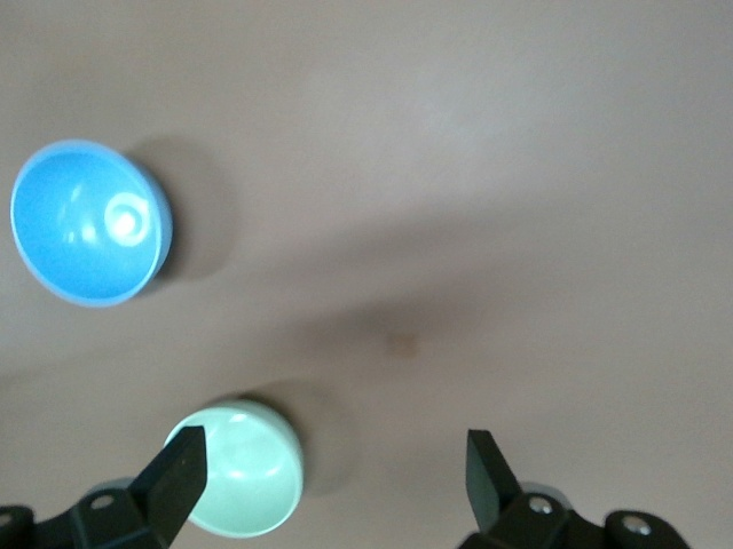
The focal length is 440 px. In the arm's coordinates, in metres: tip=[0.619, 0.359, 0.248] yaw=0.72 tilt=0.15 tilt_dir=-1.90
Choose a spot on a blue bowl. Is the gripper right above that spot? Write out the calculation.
Blue bowl: at (89, 214)
Spot straight below the gripper: (389, 290)
Error right in the image: about -0.271 m
Error up in the image: about 0.074 m
Image right, in the arm's axes = (cos(yaw), sin(yaw)) = (cos(0.72), sin(0.72)) = (0.752, 0.659)
Image up, in the arm's axes = (-sin(yaw), cos(yaw)) = (-0.659, 0.752)
Move = error right * image right + error up * image up = -0.271 * (0.752, 0.659) + 0.074 * (-0.659, 0.752) = (-0.253, -0.123) m
New position = tip + move = (0.619, 0.359) + (-0.253, -0.123) = (0.366, 0.236) m
Length of the move = sqrt((-0.253)^2 + (-0.123)^2) = 0.281 m
Lined up (within 0.02 m)? 0.281 >= 0.02, so no
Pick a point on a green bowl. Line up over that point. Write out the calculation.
Green bowl: at (250, 496)
Spot straight below the gripper: (389, 290)
Error right in the image: about -0.137 m
Error up in the image: about -0.205 m
Image right, in the arm's axes = (cos(yaw), sin(yaw)) = (cos(0.72), sin(0.72)) = (0.752, 0.659)
Image up, in the arm's axes = (-sin(yaw), cos(yaw)) = (-0.659, 0.752)
Move = error right * image right + error up * image up = -0.137 * (0.752, 0.659) + (-0.205) * (-0.659, 0.752) = (0.032, -0.244) m
New position = tip + move = (0.619, 0.359) + (0.032, -0.244) = (0.651, 0.115) m
Length of the move = sqrt(0.032^2 + (-0.244)^2) = 0.246 m
Lined up to begin with (within 0.02 m)? 0.246 >= 0.02, so no
